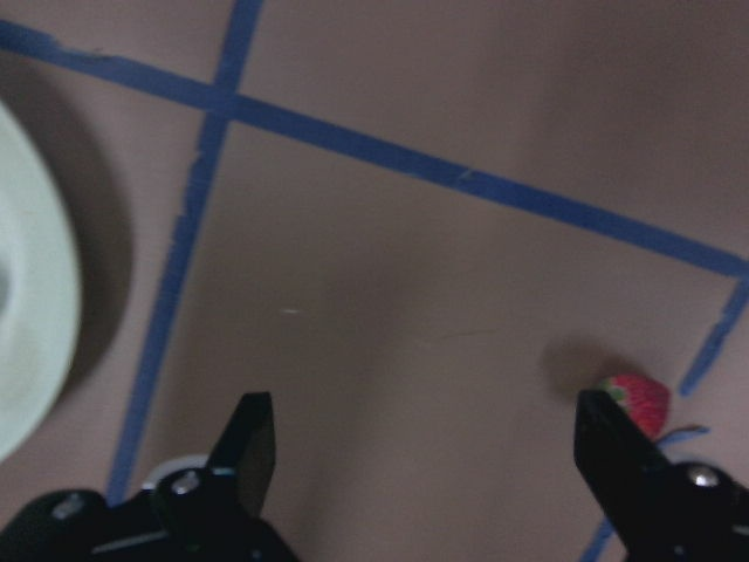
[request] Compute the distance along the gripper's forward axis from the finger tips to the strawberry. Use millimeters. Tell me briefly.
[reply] 82 millimetres forward.
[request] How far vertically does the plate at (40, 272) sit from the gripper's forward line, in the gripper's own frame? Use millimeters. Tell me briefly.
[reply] Approximately 28 millimetres up.
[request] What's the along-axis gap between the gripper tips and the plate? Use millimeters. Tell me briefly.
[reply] I'd say 63 millimetres.
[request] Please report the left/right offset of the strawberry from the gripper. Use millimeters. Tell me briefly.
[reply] Close to 101 millimetres right.
